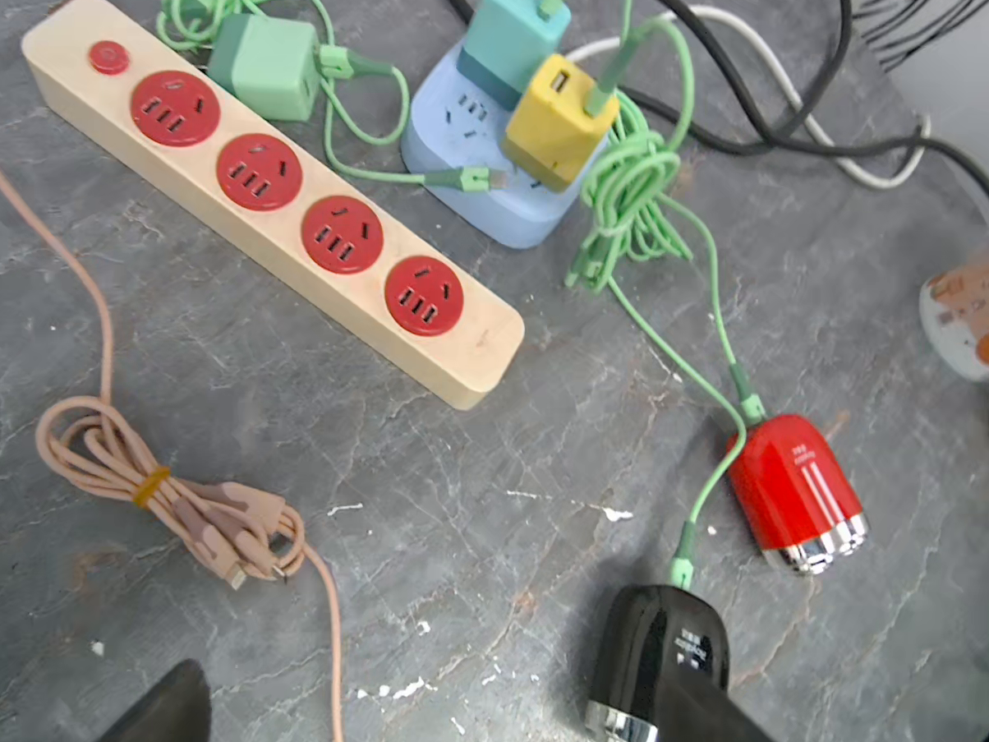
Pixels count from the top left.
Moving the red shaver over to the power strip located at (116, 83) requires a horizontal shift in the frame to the left.
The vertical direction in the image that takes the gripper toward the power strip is up.
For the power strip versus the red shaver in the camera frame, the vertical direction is up.
